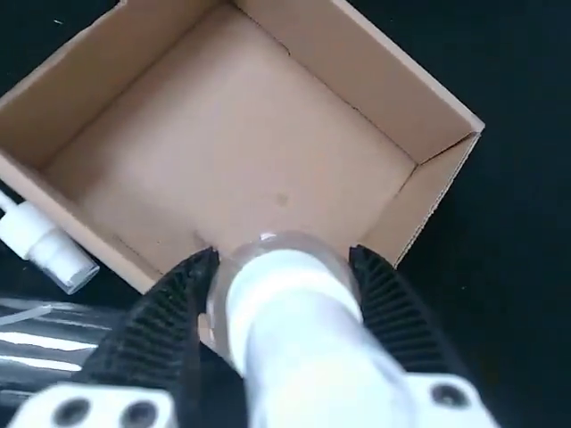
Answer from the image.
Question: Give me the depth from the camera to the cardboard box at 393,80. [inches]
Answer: About 7.5 in

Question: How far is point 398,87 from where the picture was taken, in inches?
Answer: About 7.5 in

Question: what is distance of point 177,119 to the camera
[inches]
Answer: About 8.2 in

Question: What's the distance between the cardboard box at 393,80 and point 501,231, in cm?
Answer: About 10.8 cm

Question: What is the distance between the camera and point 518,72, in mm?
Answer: About 252 mm

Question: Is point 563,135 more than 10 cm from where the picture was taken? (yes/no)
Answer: Yes

